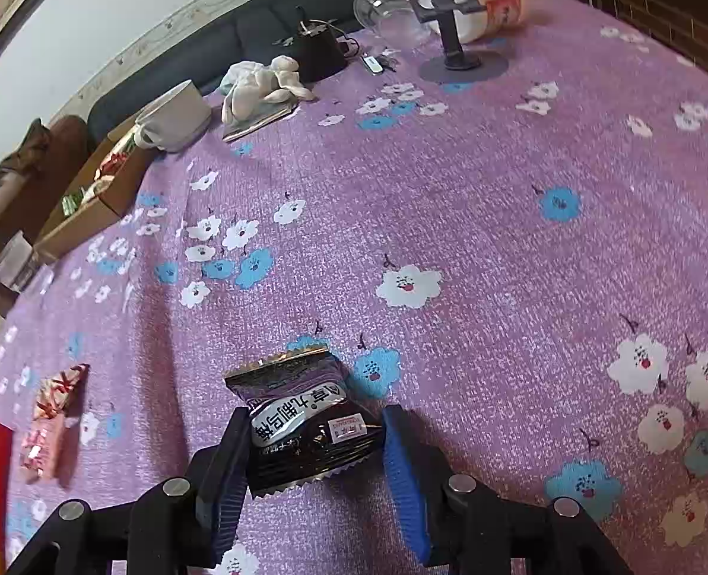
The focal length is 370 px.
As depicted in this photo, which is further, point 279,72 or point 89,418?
point 279,72

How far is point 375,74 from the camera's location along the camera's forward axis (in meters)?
0.311

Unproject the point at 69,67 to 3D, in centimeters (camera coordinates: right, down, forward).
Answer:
(-130.6, -112.3, 111.3)

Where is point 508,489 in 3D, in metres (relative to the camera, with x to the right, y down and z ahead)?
(0.051, 0.062, 0.096)

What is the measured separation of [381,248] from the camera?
0.173m

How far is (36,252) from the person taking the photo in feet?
1.131

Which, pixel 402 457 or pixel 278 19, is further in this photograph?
pixel 278 19

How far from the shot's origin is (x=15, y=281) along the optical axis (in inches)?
12.28

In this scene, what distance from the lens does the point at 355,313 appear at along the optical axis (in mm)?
158

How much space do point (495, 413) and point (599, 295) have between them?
0.210ft

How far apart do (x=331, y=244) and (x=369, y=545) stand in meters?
0.140

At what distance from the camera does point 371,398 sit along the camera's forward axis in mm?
133

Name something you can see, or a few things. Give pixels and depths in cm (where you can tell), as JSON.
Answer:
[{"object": "phone stand", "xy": [449, 4]}, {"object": "white label", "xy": [288, 414], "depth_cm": 10.9}, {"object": "white bowl", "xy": [176, 117], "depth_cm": 35.3}, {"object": "pale cloth toy", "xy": [265, 84], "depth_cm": 31.8}, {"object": "dark sofa", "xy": [200, 51], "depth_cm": 107.7}, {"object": "glass", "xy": [381, 10]}]

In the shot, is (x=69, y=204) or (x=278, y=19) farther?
(x=278, y=19)

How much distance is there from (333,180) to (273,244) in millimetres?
56

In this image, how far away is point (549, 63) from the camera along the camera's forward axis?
23.1 cm

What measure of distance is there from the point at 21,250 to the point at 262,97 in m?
0.349

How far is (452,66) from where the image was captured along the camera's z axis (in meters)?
0.270
